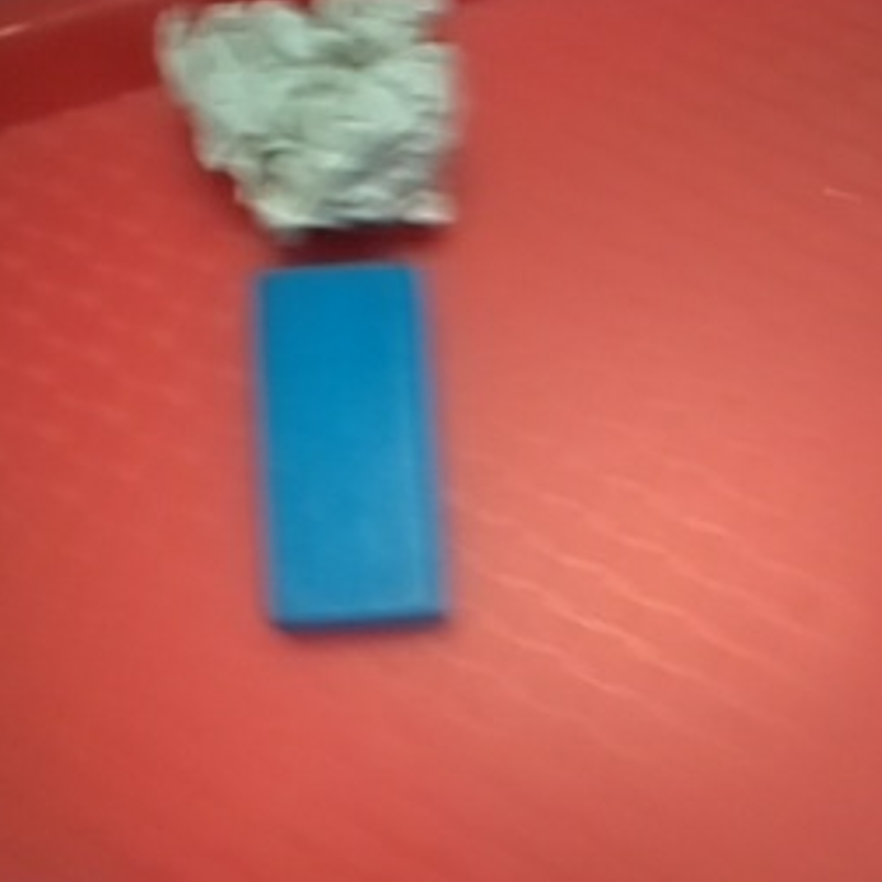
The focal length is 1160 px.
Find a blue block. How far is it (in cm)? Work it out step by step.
Position in the image: (348, 393)
Edge pixels: (335, 266), (358, 626)
Apparent span = sqrt((358 - 335)^2 + (626 - 266)^2) = 361 px
Physical span ≈ 6.1 cm
Distance = focal length * physical span / apparent span = 1160 * 6.1 / 361 = 19.6 cm
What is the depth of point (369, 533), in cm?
19.0
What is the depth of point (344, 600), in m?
0.19
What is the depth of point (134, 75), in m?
0.21
